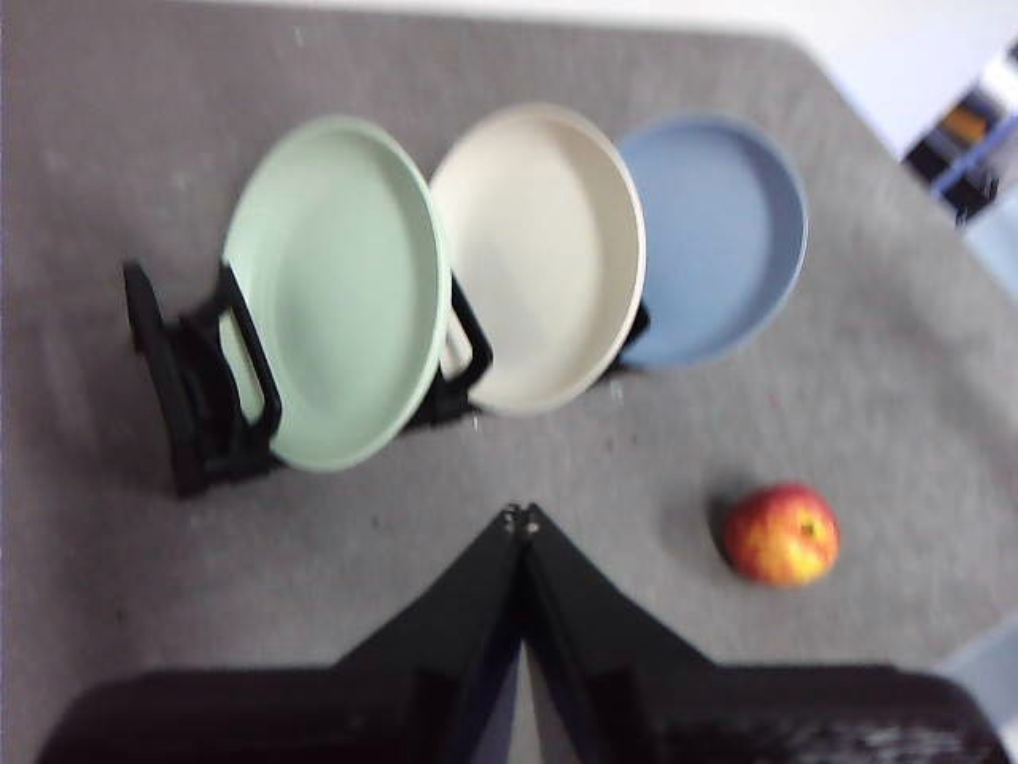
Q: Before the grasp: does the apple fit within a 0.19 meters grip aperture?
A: Yes
